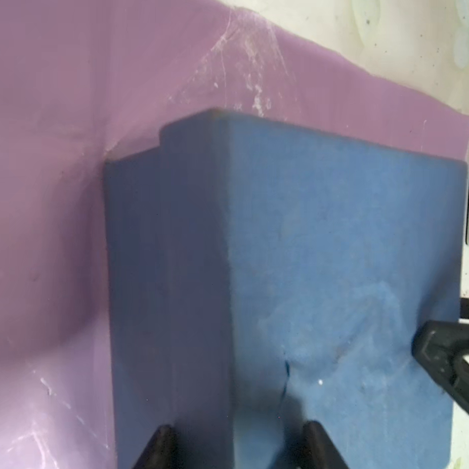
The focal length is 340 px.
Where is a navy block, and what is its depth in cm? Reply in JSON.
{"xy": [284, 235], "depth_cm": 8.1}
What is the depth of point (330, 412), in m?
0.097
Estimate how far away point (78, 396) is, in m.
0.126
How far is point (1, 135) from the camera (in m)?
0.105
